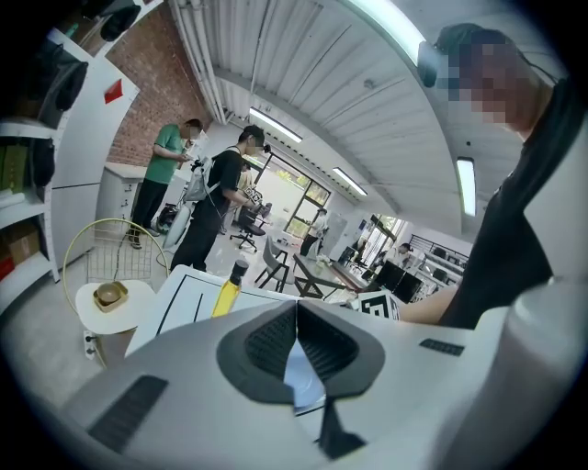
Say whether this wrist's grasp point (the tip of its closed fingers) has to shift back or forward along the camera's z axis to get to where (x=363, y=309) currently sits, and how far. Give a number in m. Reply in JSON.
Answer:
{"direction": "forward", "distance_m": 0.119}

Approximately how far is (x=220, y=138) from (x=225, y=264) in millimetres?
3344

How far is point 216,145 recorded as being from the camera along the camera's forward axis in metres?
3.048

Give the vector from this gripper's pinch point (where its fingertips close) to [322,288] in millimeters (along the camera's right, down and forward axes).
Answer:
(402, 785, 1885)

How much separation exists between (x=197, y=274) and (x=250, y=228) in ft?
8.177

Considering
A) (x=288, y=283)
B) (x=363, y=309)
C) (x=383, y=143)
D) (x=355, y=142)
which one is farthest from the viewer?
(x=355, y=142)

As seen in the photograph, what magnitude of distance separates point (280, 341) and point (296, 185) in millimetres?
4328

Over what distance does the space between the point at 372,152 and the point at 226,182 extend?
2.601 m

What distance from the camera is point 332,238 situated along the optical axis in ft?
14.382

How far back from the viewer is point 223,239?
105.80 inches

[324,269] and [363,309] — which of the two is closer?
[363,309]

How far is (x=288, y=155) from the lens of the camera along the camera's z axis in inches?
150.95

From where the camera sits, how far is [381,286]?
218.4 centimetres

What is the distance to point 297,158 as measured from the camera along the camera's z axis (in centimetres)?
386.2

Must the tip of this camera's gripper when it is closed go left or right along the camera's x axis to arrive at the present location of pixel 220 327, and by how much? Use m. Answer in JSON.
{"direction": "left", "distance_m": 0.048}

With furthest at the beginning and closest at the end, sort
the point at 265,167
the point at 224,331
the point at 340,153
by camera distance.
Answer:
the point at 265,167, the point at 340,153, the point at 224,331

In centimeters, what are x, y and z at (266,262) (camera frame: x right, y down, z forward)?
(-30.8, 32.8, 149.5)

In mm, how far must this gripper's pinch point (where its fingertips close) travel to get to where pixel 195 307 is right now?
401

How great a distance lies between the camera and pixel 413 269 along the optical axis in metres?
2.407

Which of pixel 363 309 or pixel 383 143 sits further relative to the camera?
pixel 383 143

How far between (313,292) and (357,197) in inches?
139.48

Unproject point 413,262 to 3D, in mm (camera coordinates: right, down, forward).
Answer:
(2698, 654, 2554)

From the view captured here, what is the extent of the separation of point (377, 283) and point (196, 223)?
281.0cm

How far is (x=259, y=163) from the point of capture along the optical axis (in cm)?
386.7

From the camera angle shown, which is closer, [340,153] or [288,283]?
[288,283]

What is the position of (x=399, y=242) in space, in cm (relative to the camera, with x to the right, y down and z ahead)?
(297.9, 27.1, 342.5)

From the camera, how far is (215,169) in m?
0.885
